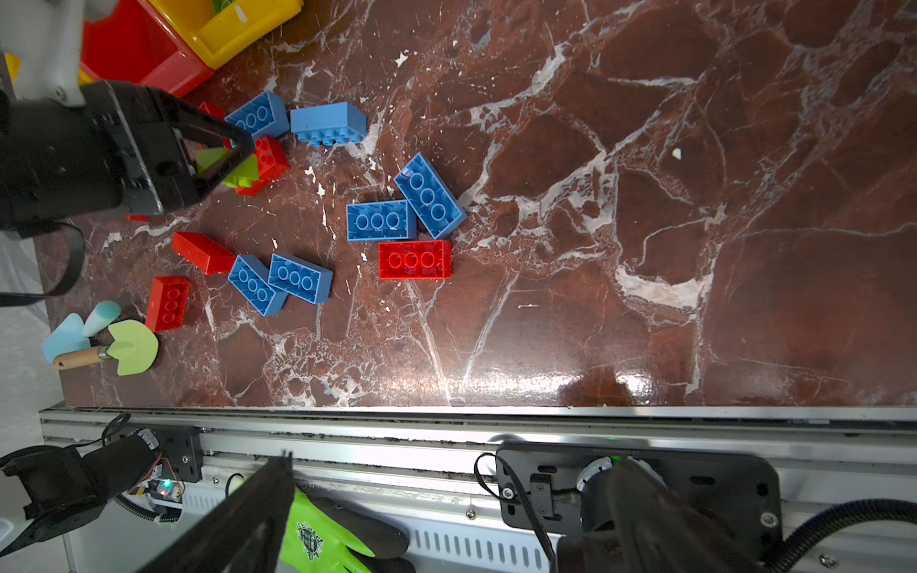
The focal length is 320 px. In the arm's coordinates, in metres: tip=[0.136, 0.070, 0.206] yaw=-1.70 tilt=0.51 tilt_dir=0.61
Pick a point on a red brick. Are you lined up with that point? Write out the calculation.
Red brick: at (414, 259)
Where the gripper would land: (523, 327)
Gap right in the image ≈ -0.097 m
Gap up in the image ≈ 0.055 m
Image right, in the arm's axes = (cos(yaw), sin(yaw)) = (cos(-1.70), sin(-1.70)) = (-0.129, -0.992)
Image up, in the arm's axes = (-sin(yaw), cos(yaw)) = (0.992, -0.129)
Move = gap right * image right + gap up * image up = -0.097 * (-0.129, -0.992) + 0.055 * (0.992, -0.129) = (0.067, 0.089) m
Target = tip + move = (0.136, 0.070) + (0.067, 0.089) = (0.203, 0.159) m
Distance to move = sqrt(0.067^2 + 0.089^2) = 0.111 m
Lined up (within 0.02 m)? 0.111 >= 0.02, so no
